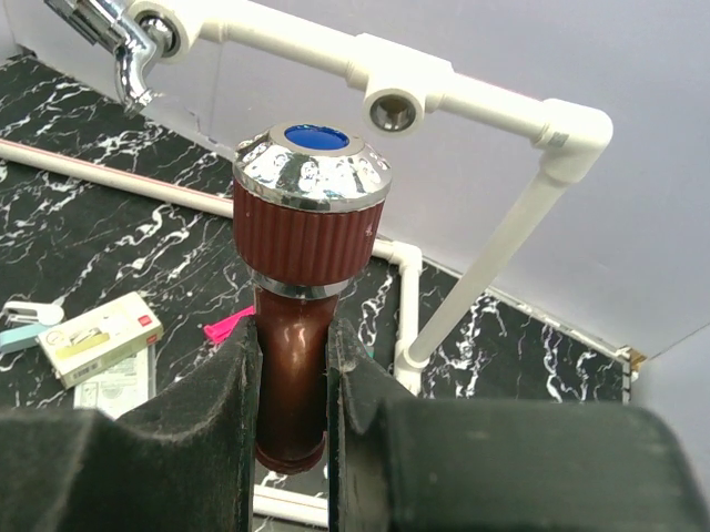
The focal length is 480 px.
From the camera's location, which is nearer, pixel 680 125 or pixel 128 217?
pixel 680 125

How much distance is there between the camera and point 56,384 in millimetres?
484

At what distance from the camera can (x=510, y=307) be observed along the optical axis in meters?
0.759

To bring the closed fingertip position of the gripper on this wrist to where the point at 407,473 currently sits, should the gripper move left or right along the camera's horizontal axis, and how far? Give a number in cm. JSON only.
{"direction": "right", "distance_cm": 2.2}

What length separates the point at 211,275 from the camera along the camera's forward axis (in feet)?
2.061

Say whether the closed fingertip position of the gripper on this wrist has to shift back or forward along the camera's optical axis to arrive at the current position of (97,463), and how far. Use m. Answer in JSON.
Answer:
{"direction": "back", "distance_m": 0.111}

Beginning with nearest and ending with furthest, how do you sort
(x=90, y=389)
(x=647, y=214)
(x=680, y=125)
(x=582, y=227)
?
(x=90, y=389)
(x=680, y=125)
(x=647, y=214)
(x=582, y=227)

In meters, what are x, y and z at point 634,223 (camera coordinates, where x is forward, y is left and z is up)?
(0.645, -0.360, 0.055)

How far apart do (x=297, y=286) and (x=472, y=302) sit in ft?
1.287

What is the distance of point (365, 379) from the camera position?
3.69 inches

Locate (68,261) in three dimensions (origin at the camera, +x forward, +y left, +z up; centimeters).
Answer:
(57.5, 35.9, 0.6)

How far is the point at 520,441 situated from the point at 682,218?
70.8cm

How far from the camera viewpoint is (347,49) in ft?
1.001

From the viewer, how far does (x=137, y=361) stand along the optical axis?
0.520 m

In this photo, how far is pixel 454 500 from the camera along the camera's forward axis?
0.030m

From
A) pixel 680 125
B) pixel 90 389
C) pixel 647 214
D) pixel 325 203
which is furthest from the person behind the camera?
pixel 647 214

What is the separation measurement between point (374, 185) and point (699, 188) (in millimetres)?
629

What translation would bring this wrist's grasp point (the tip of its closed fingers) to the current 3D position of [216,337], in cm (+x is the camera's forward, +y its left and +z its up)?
(41.0, 14.6, -6.6)

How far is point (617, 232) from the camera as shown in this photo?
66.1cm

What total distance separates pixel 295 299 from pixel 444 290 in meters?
0.640

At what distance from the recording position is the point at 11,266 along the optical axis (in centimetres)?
54.8

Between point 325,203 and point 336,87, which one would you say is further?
point 336,87

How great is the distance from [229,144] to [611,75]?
0.544 meters

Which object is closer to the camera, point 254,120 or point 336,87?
point 336,87

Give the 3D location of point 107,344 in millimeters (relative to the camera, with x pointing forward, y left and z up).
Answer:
(485, 261, -82)

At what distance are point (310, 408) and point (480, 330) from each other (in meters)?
0.616

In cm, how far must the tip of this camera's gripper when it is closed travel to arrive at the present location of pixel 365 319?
51.5
